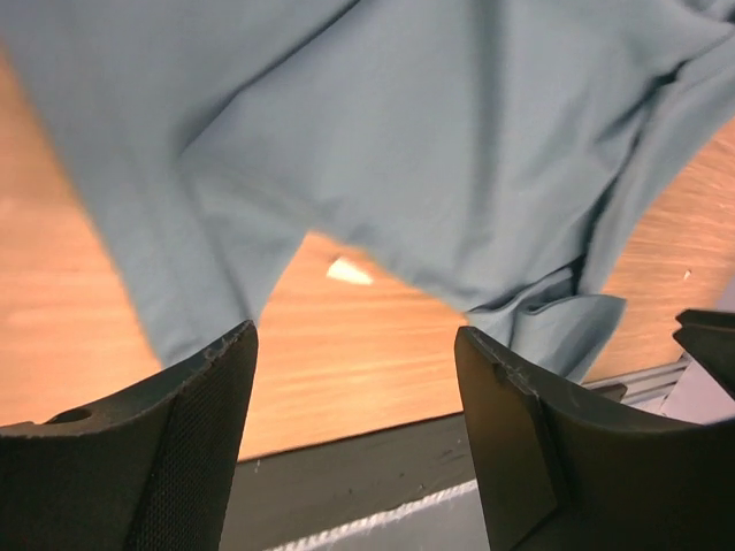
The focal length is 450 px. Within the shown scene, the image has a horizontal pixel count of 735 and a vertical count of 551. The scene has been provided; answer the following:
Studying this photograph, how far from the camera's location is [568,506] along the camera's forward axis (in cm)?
7.0

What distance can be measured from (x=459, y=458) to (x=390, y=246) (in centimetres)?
28.4

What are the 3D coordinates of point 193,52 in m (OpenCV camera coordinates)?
(-0.069, -0.089, 0.179)

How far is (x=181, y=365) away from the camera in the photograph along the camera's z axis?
10.5 centimetres

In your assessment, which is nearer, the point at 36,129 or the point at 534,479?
the point at 534,479

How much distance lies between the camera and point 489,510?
0.113 meters

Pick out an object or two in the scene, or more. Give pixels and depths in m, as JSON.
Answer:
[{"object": "shirt", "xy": [437, 148], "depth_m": 0.263}]

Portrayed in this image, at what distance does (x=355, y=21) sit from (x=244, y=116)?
67 millimetres

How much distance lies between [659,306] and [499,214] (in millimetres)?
367

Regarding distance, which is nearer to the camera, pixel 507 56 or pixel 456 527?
pixel 507 56

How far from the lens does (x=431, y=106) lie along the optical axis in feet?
0.813

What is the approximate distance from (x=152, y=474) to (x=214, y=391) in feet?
0.104

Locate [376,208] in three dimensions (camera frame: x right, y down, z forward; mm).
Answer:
(5, -38, 261)

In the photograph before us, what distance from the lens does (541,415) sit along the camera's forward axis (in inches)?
3.18

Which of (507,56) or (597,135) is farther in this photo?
(597,135)

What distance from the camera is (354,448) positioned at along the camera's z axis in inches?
14.15

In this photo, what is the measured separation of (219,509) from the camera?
0.358ft

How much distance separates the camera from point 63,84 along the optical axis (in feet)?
0.533
